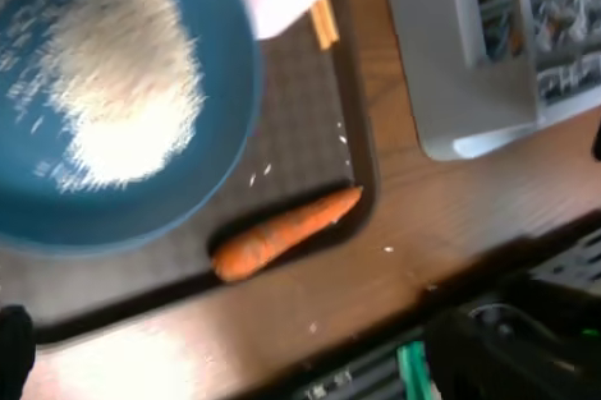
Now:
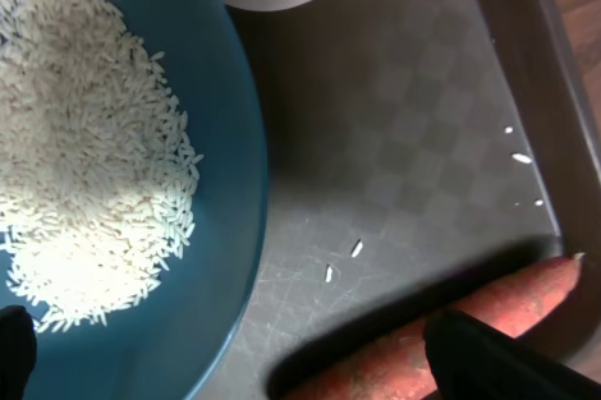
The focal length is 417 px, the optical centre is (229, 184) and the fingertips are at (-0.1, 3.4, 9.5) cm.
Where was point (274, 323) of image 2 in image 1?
[218, 207]
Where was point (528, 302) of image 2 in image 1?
[342, 201]
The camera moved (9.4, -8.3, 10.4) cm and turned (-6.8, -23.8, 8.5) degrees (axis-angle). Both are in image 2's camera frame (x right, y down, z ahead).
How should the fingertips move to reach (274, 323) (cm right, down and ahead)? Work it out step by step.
In image 1: (218, 207)
Lens distortion: small
Without the rotation = (218, 207) rotated by (6.8, 23.8, -8.5) degrees = (400, 144)
Parallax in y = 144 - 323 = -179 px
Pixels from centre = 144 - 184 = -40 px
Depth = (focal length · move down - pixels from centre · move ahead) / parallax = (417 · (-8.3) - (-40) · 10.4) / (-179) = (-3461.1 - (-416)) / (-179) = -3045.1 / (-179) = 17.0 cm
Right of the camera = (x - centre x) · depth / focal length = (274 - 229) · 17.0 / 417 = 1.8 cm
Down from the camera = (y - centre y) · depth / focal length = (323 - 184) · 17.0 / 417 = 5.7 cm
From the fingertips = (right, down, depth) - fingertips = (1.8, 5.7, 17.0) - (-0.1, 3.4, 9.5) = (1.9, 2.3, 7.5) cm
If I closed now, would that point be between the fingertips? no
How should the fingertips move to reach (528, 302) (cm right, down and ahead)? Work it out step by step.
In image 1: (342, 201)
Lens distortion: small
Without the rotation = (342, 201) rotated by (6.8, 23.8, -8.5) degrees = (565, 113)
Parallax in y = 113 - 302 = -189 px
Pixels from centre = 113 - 184 = -71 px
Depth = (focal length · move down - pixels from centre · move ahead) / parallax = (417 · (-8.3) - (-71) · 10.4) / (-189) = (-3461.1 - (-738.4)) / (-189) = -2722.7 / (-189) = 14.4 cm
Right of the camera ≈ 10.5 cm
Down from the camera ≈ 4.1 cm
From the fingertips = (right, down, depth) - fingertips = (10.5, 4.1, 14.4) - (-0.1, 3.4, 9.5) = (10.6, 0.7, 4.9) cm
If I closed now, would that point be between the fingertips? no
